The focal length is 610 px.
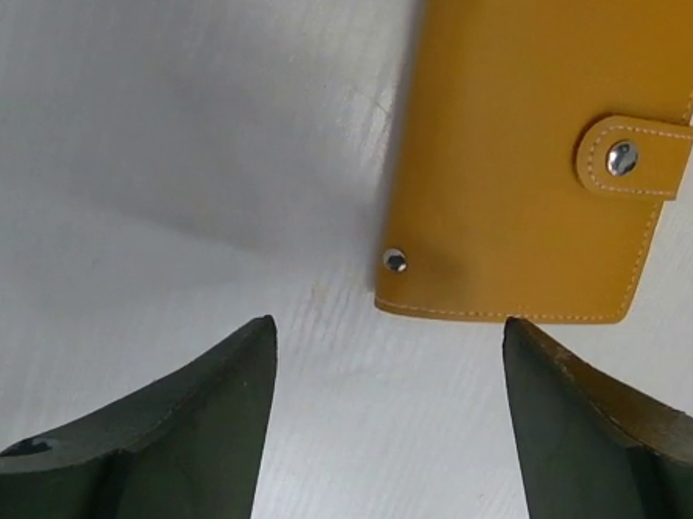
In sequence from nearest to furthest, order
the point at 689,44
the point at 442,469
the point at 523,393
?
the point at 523,393
the point at 689,44
the point at 442,469

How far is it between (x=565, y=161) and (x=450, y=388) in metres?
0.083

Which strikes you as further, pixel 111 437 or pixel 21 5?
pixel 21 5

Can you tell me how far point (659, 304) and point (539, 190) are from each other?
0.081 m

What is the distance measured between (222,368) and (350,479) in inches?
4.36

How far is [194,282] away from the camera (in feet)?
0.545

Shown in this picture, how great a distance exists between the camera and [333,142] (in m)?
0.159

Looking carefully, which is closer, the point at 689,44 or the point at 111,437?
the point at 111,437

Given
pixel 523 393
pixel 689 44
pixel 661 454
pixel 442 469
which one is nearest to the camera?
pixel 661 454

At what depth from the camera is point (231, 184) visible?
6.19 inches

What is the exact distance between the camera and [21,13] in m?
0.135

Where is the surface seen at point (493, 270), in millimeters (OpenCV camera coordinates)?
(40, 3, 165)

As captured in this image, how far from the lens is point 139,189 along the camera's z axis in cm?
15.3

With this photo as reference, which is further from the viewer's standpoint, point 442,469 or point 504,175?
point 442,469

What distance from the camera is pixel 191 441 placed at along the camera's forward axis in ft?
0.290

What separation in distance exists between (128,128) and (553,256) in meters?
0.114

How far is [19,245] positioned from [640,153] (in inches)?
6.34

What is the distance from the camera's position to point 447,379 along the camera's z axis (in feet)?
0.643

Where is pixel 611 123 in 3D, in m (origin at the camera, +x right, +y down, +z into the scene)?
(0.068, -0.035, 0.154)

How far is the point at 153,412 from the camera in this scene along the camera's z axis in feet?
0.296

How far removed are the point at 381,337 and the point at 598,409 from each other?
10.3 centimetres

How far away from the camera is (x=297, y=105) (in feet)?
0.503

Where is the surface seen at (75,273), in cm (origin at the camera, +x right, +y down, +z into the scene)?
(-6.9, 0.4, 16.1)
